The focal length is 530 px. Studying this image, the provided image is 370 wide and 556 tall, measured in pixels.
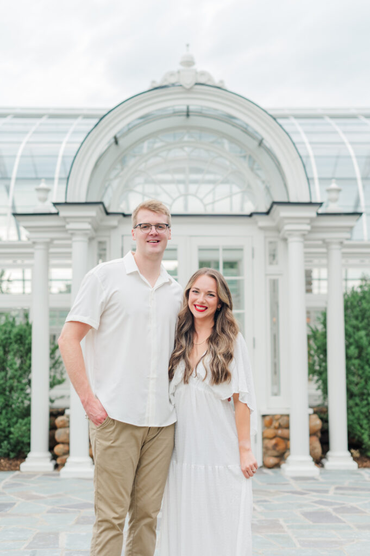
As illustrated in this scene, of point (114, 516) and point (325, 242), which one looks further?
point (325, 242)

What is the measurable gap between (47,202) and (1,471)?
425 cm

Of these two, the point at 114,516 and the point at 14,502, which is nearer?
the point at 114,516

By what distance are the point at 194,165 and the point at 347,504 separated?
4.52 m

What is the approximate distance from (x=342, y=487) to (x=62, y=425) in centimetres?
354

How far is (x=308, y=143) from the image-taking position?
9.68 meters

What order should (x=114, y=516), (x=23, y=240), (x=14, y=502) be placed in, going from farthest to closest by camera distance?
(x=23, y=240), (x=14, y=502), (x=114, y=516)

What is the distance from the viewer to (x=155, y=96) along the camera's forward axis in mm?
6578

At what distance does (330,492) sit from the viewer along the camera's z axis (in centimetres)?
548

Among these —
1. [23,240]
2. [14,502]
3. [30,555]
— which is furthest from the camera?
[23,240]

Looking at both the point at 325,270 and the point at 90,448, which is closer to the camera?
the point at 90,448

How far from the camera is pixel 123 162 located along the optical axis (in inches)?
282

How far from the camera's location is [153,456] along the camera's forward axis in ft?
8.63

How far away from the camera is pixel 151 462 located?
8.62ft

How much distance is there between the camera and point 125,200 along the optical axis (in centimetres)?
720

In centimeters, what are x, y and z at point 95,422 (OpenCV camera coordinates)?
(-44, 70, 257)

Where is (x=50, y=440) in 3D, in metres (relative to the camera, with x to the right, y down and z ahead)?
(-1.83, 2.20, 7.15)

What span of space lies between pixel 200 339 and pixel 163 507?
0.89m

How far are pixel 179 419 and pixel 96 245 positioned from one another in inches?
177

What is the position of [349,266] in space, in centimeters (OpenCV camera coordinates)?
(256, -18, 825)

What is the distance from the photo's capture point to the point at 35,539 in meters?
4.08

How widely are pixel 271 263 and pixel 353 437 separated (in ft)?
8.70

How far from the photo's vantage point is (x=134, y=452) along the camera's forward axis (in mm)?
2584
